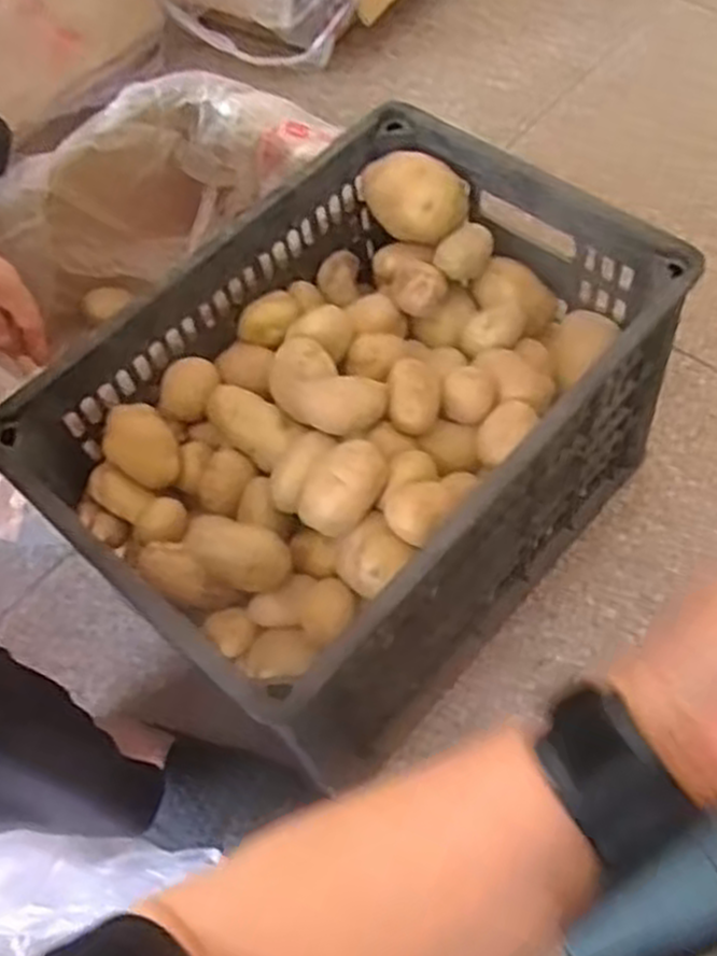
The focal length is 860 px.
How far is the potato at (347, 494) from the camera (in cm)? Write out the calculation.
Opposite edges: (372, 443), (313, 530)
Physical span ~ 7.7 cm
Apparent span = sqrt((372 - 313)**2 + (530 - 443)**2) = 105 px
Distance from the camera = focal length * physical span / apparent span = 860 * 7.7 / 105 = 63.1 cm
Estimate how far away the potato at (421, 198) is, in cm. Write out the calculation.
Opposite edges: (360, 195), (469, 195)
Physical span ~ 10.1 cm
Apparent span = 469 - 360 = 109 px
Distance from the camera = focal length * physical span / apparent span = 860 * 10.1 / 109 = 79.7 cm
